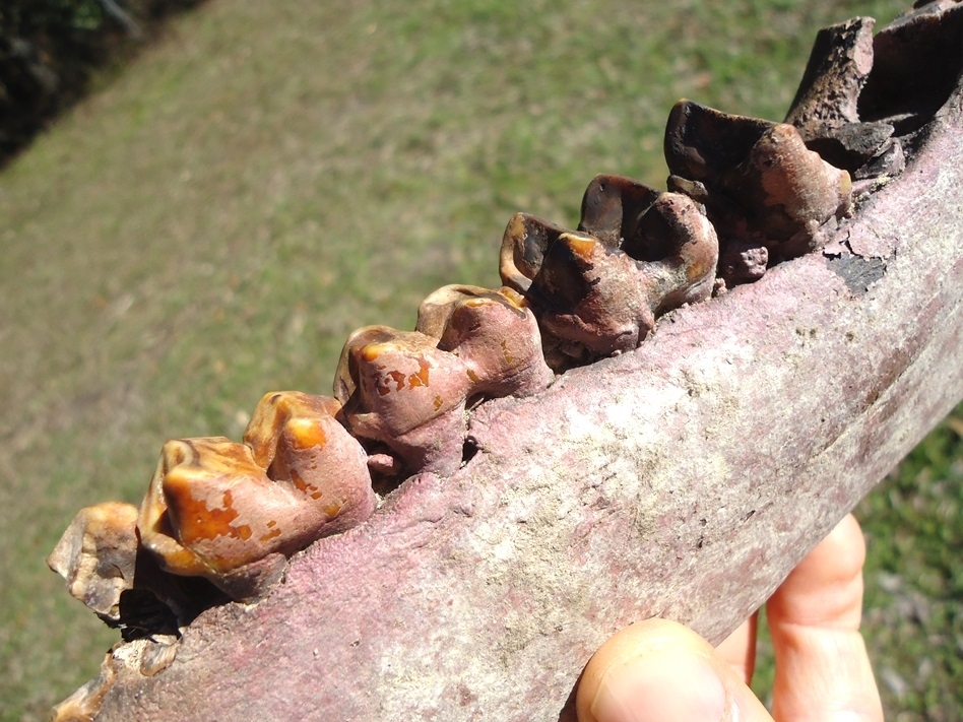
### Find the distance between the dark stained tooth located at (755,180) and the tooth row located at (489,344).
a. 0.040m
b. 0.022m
a. 0.040m

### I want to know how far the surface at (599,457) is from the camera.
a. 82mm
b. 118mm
b. 118mm

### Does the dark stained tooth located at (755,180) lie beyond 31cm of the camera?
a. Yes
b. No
b. No

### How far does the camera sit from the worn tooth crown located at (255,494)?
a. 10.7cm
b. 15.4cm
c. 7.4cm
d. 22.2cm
a. 10.7cm

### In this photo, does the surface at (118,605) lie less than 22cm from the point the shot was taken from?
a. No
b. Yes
b. Yes

